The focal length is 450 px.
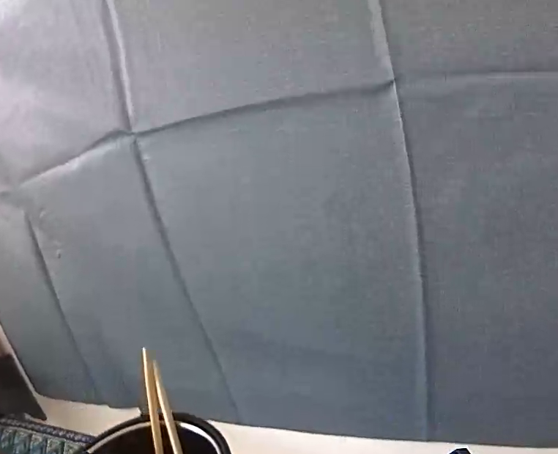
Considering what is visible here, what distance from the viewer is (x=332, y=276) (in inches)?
13.06

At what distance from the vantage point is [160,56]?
12.55 inches

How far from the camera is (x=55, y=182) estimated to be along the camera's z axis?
1.325ft

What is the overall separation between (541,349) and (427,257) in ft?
0.373

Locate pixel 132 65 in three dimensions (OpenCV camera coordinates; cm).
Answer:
(-11.1, -13.2, 33.0)

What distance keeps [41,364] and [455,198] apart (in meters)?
0.563

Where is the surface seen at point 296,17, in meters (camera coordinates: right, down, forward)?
(0.012, -0.139, 0.276)

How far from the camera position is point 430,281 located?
0.303m

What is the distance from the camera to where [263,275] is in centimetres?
35.3

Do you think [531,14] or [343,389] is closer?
[531,14]

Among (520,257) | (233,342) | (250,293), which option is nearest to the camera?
(520,257)

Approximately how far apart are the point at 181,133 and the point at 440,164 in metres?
0.186

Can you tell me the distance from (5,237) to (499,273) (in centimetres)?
51.3

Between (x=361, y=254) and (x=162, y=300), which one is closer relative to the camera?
(x=361, y=254)

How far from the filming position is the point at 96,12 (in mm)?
326

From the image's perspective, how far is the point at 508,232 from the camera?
0.270 m

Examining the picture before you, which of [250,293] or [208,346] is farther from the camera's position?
[208,346]

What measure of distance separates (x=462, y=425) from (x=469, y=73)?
0.913 ft

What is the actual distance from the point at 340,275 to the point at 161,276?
6.47 inches

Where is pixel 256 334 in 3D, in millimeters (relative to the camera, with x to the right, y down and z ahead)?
(-19, 92, 380)

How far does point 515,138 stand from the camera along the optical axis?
0.249 meters

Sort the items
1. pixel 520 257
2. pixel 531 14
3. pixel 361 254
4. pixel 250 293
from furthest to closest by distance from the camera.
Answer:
1. pixel 250 293
2. pixel 361 254
3. pixel 520 257
4. pixel 531 14

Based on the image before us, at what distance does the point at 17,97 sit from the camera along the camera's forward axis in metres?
0.387
